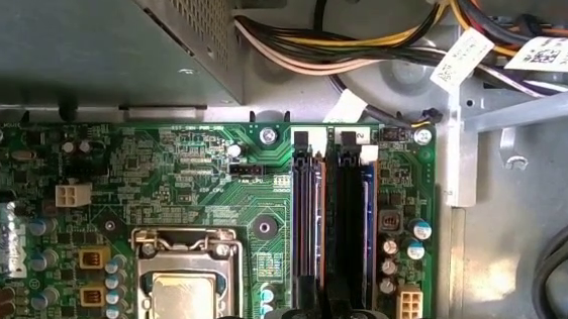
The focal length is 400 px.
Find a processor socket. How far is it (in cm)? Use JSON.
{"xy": [183, 298], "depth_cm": 18.9}
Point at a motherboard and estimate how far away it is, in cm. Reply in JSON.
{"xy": [118, 235], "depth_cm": 19.3}
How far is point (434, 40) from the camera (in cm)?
19.0
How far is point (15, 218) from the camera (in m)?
0.194
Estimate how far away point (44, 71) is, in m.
0.122
